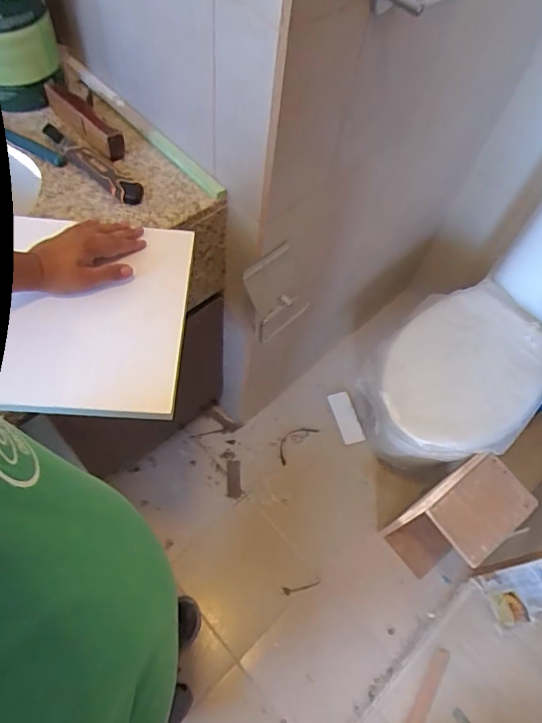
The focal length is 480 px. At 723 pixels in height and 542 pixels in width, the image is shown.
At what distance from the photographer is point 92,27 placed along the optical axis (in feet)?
2.83

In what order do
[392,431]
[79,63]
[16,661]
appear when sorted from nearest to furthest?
[16,661] → [79,63] → [392,431]

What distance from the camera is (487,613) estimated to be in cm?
128.7

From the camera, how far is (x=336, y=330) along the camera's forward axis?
1.65 m

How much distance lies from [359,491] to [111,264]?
106.6 centimetres

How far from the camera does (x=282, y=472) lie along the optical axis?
4.873 ft

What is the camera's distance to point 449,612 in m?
1.30

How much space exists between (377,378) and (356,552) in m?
0.55

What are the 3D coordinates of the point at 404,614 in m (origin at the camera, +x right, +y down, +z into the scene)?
(0.361, 0.687, 1.311)

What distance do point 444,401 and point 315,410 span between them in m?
0.48

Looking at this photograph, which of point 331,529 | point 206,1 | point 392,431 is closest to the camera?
point 206,1

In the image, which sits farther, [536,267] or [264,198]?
[536,267]

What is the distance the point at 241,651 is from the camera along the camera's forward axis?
124.2 centimetres

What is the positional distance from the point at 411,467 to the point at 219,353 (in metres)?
0.67

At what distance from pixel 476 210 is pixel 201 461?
1130mm

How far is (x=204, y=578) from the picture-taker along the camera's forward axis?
1335 mm

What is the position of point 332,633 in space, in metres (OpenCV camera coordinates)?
(0.162, 0.722, 1.283)

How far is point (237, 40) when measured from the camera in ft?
2.01

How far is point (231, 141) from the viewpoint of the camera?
739 millimetres

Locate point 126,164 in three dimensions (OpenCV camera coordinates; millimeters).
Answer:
(-256, -349, 855)

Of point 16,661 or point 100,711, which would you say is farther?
point 100,711

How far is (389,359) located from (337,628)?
0.73 meters

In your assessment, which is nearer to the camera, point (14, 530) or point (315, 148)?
point (14, 530)
